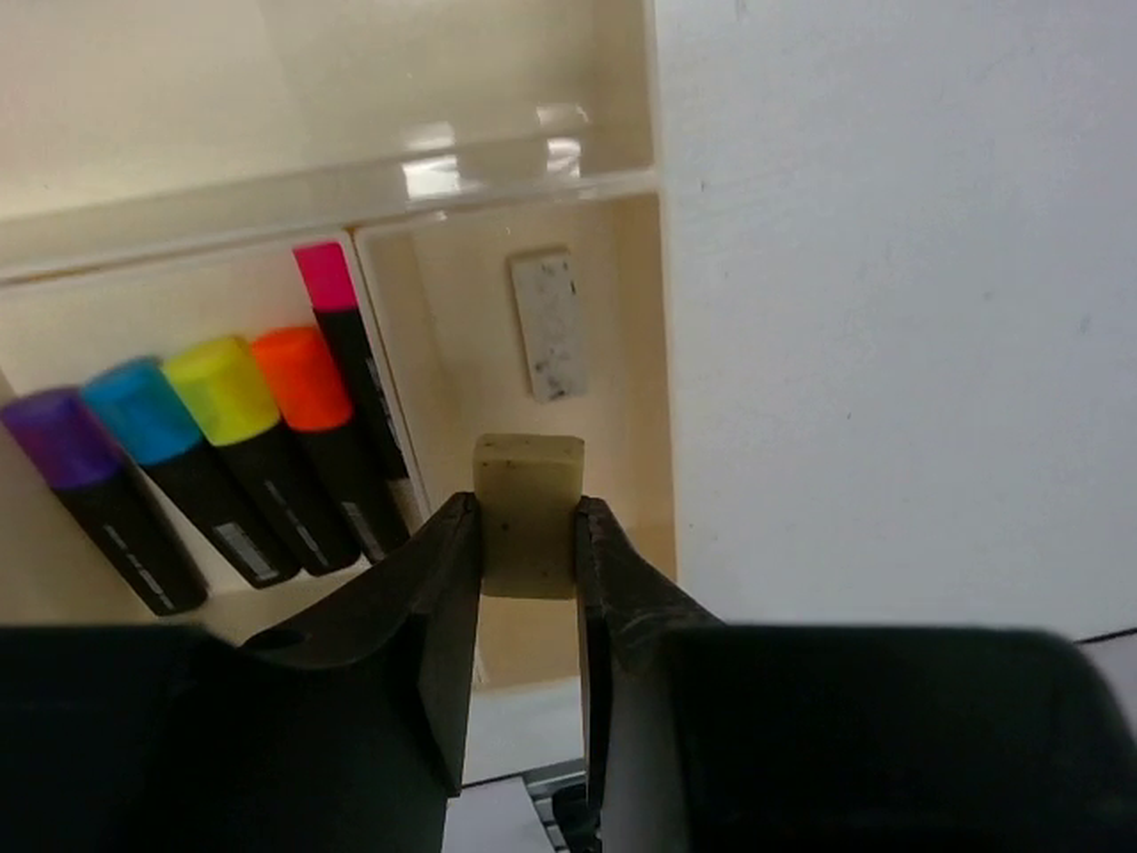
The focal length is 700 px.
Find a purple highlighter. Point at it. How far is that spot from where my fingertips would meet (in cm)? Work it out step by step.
Where the fingertips would meet: pixel (529, 512), depth ≈ 14.9 cm
Purple highlighter: pixel (54, 427), depth ≈ 23.6 cm
Ahead = object depth - fingertip depth = 23.6 - 14.9 = 8.7 cm
Right of the fingertips ≈ -16.6 cm
Down from the fingertips ≈ -1.9 cm
Total distance = sqrt(ahead^2 + right^2 + down^2) = sqrt(8.7^2 + (-16.6)^2 + (-1.9)^2) = 18.8 cm
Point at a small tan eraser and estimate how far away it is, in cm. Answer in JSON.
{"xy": [526, 475], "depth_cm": 13.8}
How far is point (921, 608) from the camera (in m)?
0.356
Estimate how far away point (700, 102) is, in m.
0.220
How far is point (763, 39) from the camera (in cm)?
21.3
